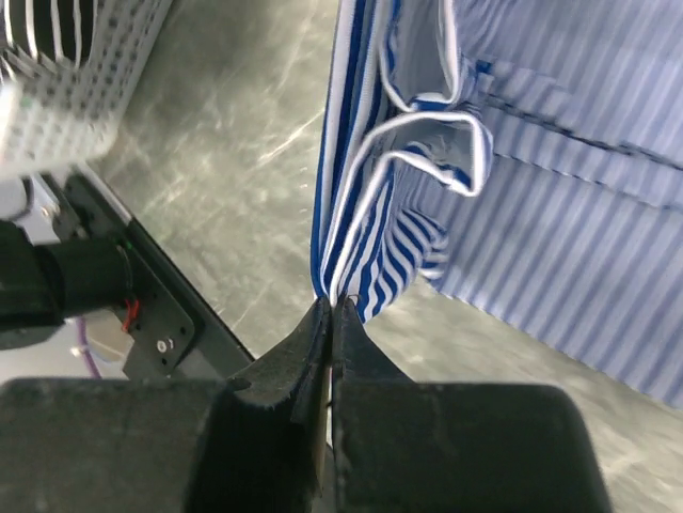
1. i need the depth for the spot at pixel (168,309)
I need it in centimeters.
Somewhere near 34.2cm.
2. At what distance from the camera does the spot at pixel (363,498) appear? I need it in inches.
Close to 1.1in.
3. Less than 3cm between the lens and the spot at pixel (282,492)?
No.
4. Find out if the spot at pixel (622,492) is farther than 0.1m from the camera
Yes.
